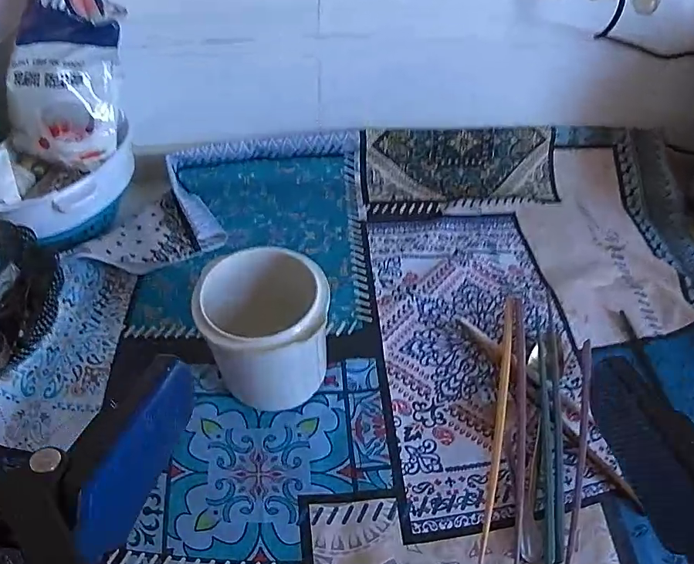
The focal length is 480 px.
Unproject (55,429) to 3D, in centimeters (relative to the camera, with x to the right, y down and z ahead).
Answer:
(-24.4, 12.9, 33.0)

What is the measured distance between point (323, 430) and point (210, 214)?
259mm

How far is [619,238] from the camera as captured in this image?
0.494 m

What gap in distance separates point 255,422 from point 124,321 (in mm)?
166

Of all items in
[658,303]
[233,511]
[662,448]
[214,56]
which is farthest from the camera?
[214,56]

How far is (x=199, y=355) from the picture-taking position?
391 mm

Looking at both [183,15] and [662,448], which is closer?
[662,448]

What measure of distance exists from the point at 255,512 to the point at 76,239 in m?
0.314

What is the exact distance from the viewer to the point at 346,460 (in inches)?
12.93

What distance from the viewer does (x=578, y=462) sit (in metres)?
0.303

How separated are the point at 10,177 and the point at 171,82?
21.8 centimetres

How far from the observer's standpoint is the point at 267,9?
0.434 metres

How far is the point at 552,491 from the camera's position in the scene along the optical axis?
0.960 ft

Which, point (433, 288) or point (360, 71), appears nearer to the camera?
point (433, 288)

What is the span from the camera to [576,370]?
37.4cm

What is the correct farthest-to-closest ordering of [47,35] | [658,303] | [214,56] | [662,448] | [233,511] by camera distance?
[214,56], [658,303], [47,35], [233,511], [662,448]

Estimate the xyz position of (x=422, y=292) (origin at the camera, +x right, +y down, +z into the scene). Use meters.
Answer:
(0.070, 0.010, 0.438)

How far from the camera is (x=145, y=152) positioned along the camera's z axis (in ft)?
1.775

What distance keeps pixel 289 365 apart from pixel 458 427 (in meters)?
0.139

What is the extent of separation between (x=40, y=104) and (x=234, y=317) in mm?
296

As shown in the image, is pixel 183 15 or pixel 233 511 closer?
pixel 233 511

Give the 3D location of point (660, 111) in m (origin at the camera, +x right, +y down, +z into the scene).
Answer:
(0.429, -0.225, 0.517)

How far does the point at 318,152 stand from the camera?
0.545 meters
